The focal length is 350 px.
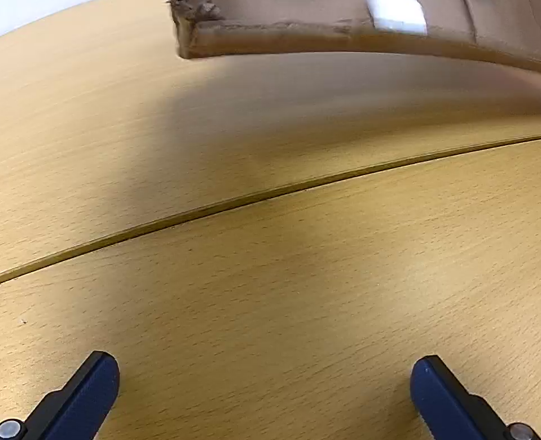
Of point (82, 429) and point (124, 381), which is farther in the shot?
point (124, 381)

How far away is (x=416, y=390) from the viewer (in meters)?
0.100

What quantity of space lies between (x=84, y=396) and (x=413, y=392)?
0.352ft

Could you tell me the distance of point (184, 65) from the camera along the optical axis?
0.890ft

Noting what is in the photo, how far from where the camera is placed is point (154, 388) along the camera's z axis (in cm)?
11.1

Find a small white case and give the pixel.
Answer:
(396,11)

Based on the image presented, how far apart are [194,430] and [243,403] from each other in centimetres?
2.0

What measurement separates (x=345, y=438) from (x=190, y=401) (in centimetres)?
5.7

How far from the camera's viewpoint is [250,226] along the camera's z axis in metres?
0.160

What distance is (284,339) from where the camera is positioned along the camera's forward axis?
4.96 inches

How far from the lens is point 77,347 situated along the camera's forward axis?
11.8 centimetres

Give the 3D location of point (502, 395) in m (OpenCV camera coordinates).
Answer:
(0.097, 0.070, 0.107)

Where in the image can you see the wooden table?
(262,230)

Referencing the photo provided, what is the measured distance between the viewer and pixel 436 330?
128 millimetres

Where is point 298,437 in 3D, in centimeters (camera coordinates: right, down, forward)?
(1.0, 7.4, 10.2)

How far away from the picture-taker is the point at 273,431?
103 millimetres
